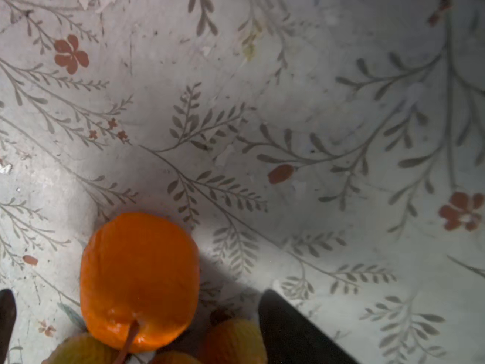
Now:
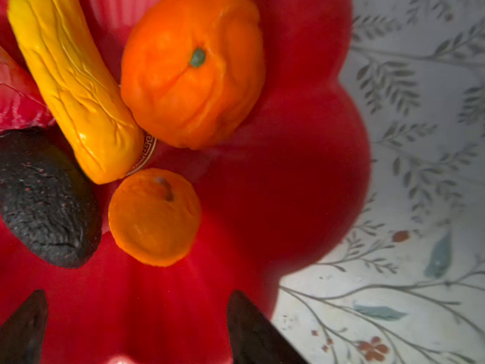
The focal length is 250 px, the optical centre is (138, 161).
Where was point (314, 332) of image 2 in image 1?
out of view
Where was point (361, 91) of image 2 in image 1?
out of view
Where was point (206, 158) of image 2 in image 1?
out of view
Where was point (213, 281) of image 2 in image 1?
out of view
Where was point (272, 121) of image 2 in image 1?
out of view
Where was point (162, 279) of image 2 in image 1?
out of view
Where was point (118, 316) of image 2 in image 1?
out of view
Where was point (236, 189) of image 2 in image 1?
out of view
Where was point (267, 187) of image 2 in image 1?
out of view
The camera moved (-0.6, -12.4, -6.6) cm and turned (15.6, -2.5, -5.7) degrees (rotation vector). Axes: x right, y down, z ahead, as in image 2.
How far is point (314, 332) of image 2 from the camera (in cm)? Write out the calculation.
In image 1: out of view, so can't triangulate
Estimated depth: about 16.0 cm
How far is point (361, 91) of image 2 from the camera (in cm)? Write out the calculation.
In image 1: out of view, so can't triangulate
Estimated depth: about 15.3 cm
